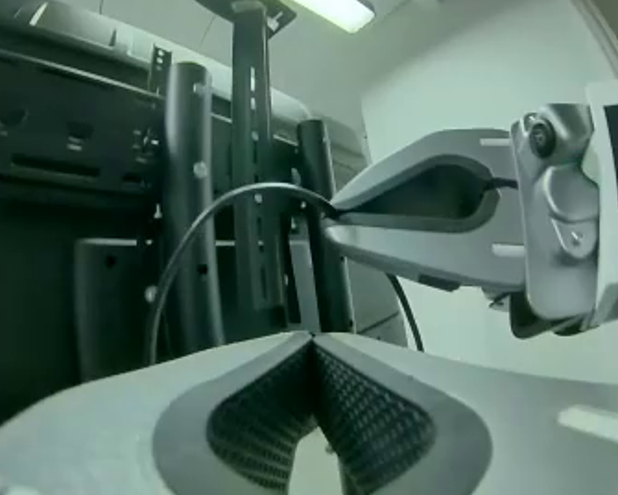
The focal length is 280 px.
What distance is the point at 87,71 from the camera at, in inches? Depth: 10.5 in.
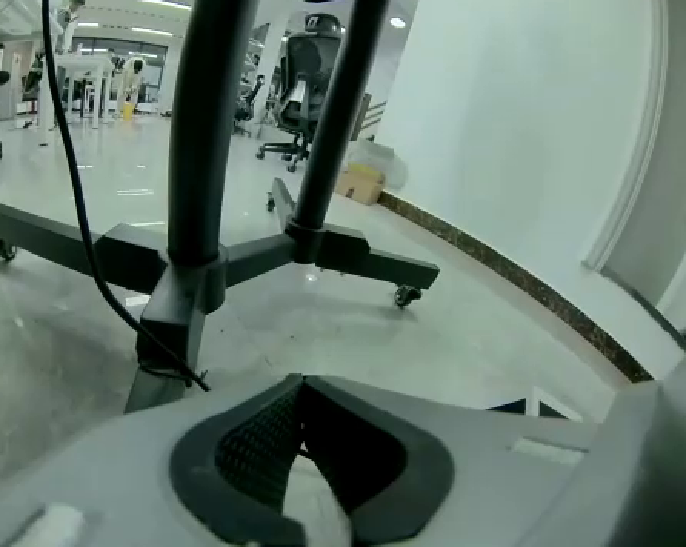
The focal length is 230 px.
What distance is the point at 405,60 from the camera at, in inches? Depth: 45.9 in.
